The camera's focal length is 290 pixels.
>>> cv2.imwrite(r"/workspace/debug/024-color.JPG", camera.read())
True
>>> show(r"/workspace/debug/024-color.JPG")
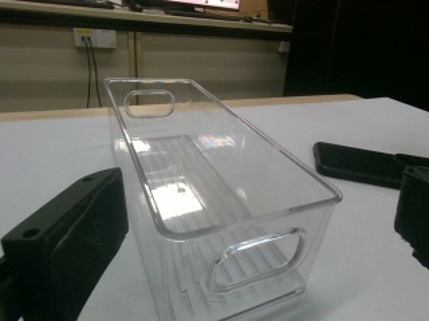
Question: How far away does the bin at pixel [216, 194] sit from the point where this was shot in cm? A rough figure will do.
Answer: 27

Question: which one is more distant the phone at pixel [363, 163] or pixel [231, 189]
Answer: phone at pixel [363, 163]

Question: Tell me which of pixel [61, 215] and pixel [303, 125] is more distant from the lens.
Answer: pixel [303, 125]

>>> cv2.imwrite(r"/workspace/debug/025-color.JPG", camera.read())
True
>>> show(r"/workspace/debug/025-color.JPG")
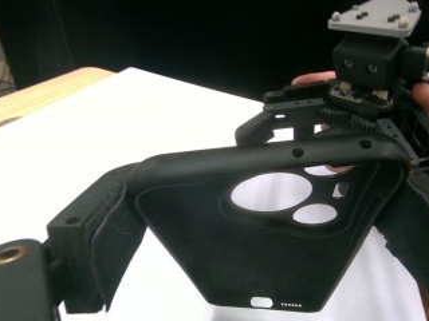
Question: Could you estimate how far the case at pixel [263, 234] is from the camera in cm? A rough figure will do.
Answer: 10

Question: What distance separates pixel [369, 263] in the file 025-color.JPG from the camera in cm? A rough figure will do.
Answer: 28

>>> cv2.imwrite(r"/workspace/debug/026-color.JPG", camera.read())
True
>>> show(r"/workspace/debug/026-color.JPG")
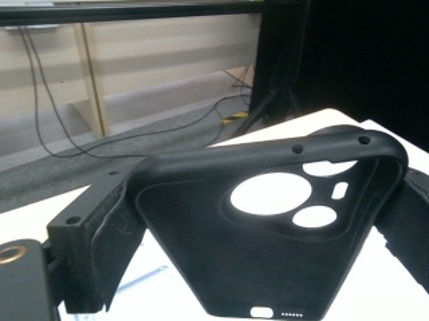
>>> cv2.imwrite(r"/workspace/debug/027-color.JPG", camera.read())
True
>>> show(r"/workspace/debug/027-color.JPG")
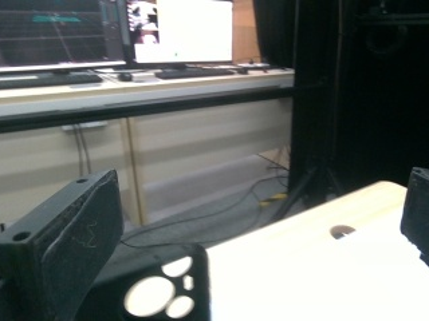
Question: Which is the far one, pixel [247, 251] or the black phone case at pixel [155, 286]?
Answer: pixel [247, 251]

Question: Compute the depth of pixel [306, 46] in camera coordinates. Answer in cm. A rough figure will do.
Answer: 125

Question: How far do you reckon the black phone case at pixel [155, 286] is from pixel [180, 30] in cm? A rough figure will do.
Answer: 149

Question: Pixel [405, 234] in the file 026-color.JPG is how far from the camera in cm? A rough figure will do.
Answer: 8

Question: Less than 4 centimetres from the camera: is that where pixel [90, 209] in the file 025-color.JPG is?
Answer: no

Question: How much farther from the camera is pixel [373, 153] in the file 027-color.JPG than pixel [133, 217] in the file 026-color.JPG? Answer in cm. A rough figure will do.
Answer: 126

